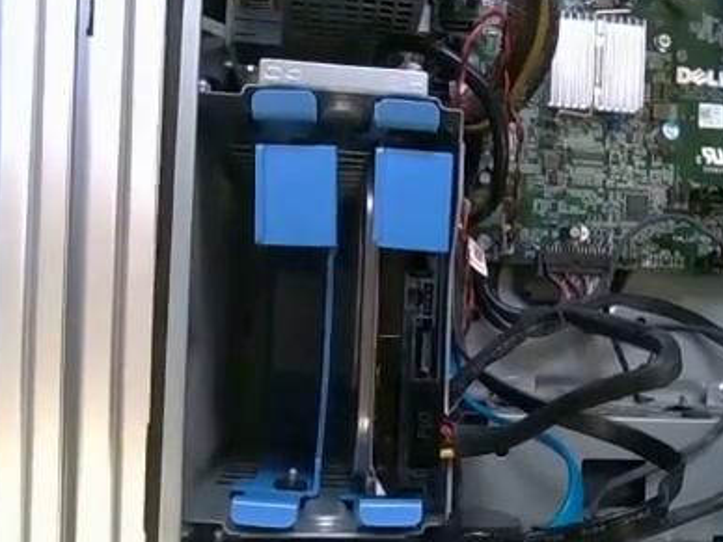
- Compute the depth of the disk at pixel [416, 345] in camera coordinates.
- 19.8 centimetres.
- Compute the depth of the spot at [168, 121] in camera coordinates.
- 18.4 centimetres.
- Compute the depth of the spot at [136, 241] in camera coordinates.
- 33.8 centimetres.
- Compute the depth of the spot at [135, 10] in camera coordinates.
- 35.0 centimetres.
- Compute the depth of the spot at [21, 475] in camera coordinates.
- 32.1 centimetres.
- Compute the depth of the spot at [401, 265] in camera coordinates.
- 20.0 centimetres.
